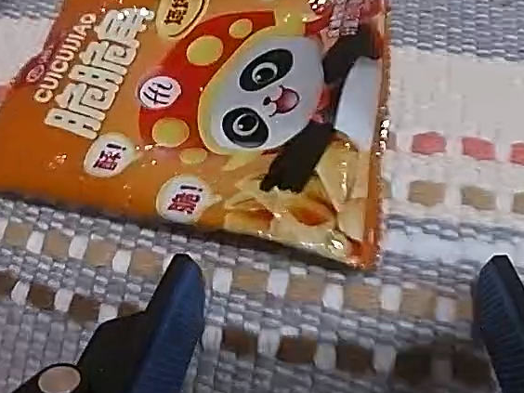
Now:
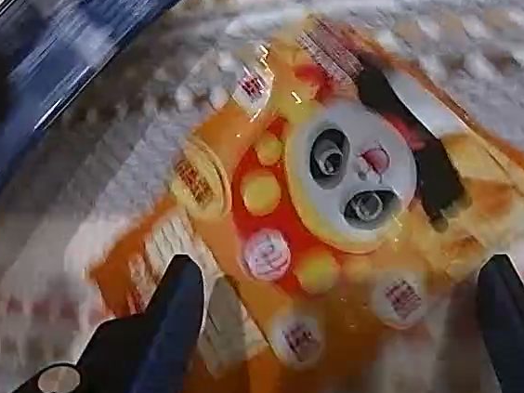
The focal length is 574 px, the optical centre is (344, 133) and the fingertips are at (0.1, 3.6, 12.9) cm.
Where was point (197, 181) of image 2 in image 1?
[181, 1]
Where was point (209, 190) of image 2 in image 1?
[181, 15]
